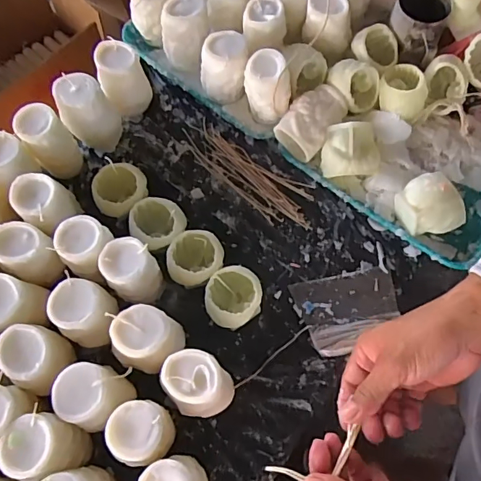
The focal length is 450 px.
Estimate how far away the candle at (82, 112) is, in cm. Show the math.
Endpoints: (62, 75), (113, 150)
Actual span ≈ 13.8 cm
Span in the image = sqrt((113 - 62)^2 + (150 - 75)^2) = 91 px
Depth = focal length * actual span / span in the image = 450 * 13.8 / 91 = 68.2 cm
